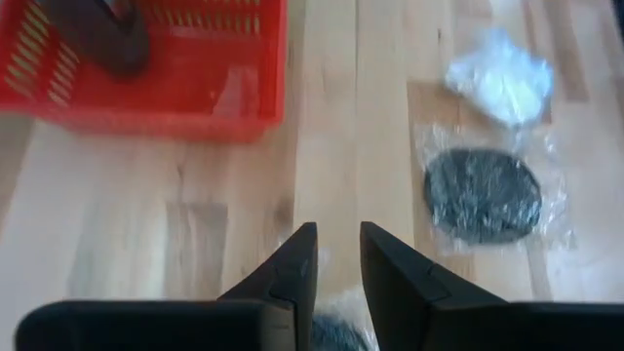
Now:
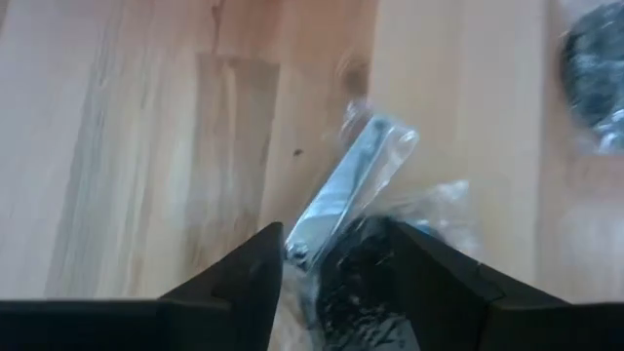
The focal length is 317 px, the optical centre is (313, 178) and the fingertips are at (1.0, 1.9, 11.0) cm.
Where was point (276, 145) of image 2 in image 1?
[227, 268]
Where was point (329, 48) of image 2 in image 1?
[263, 192]
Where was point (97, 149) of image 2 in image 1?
[86, 282]
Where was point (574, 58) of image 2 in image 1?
[430, 187]
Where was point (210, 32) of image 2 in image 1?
[176, 186]
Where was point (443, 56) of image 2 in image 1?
[344, 191]
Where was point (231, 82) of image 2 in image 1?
[193, 223]
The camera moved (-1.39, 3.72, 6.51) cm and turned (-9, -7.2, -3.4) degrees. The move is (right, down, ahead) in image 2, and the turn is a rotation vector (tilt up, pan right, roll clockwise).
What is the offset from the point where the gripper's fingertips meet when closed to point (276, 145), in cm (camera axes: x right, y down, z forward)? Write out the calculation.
Match in image 1: (227, 268)
Lens distortion: small
With the camera's turn undone = (227, 268) rotated by (9, 7.2, 3.4) degrees = (267, 211)
Parallax in y = 211 − 145 = 66 px
Pixels from centre = 211 − 178 = 33 px
Depth = (focal length × move down − pixels from centre × move ahead) / parallax = (317 × 3.72 − 33 × 6.51) / 66 = (1179.24 − 214.83) / 66 = 964.41 / 66 = 14.6 cm
Right of the camera = (x − centre x) × depth / focal length = (276 − 313) × 14.6 / 317 = -1.7 cm
Down from the camera = (y − centre y) × depth / focal length = (145 − 178) × 14.6 / 317 = -1.5 cm
Offset = (right, down, depth) − fingertips = (-1.7, -1.5, 14.6) − (1.0, 1.9, 11.0) = (-2.7, -3.4, 3.6) cm
Between the fingers? no
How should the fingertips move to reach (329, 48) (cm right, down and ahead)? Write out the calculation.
Match in image 1: (263, 192)
Lens distortion: small
With the camera's turn undone = (263, 192) rotated by (9, 7.2, 3.4) degrees = (304, 140)
Parallax in y = 140 − 48 = 92 px
Pixels from centre = 140 − 178 = -38 px
Depth = (focal length × move down − pixels from centre × move ahead) / parallax = (317 × 3.72 − (-38) × 6.51) / 92 = (1179.24 − (-247.38)) / 92 = 1426.62 / 92 = 15.5 cm
Right of the camera = (x − centre x) × depth / focal length = (329 − 313) × 15.5 / 317 = 0.8 cm
Down from the camera = (y − centre y) × depth / focal length = (48 − 178) × 15.5 / 317 = -6.4 cm
Offset = (right, down, depth) − fingertips = (0.8, -6.4, 15.5) − (1.0, 1.9, 11.0) = (-0.2, -8.3, 4.5) cm
Between the fingers? no
